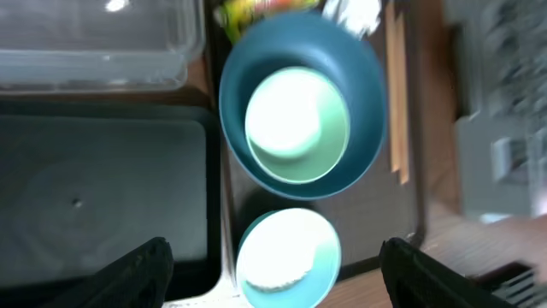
Prompt: Determine the axial distance between the fingertips and the black tray located at <107, 162>.
[A] 17 centimeters
[B] 75 centimeters
[C] 36 centimeters
Response: [A]

Prompt: Determine the axial distance between the fingertips and the blue bowl located at <295, 39>.
[A] 6 centimeters
[B] 13 centimeters
[C] 27 centimeters
[D] 56 centimeters
Response: [C]

Prompt: Lateral shift needed to align the end effector with the black tray located at <107, 162>?
[A] 17 centimeters right
[B] 17 centimeters left
Response: [B]

Prompt: On which side, left or right, of the fingers is the blue bowl located at <295, 39>?
[A] right
[B] left
Response: [A]

Prompt: Looking through the gripper camera, what's the vertical distance between the gripper's aim line and the blue bowl located at <295, 39>?
[A] 5 centimeters up
[B] 5 centimeters down
Response: [A]

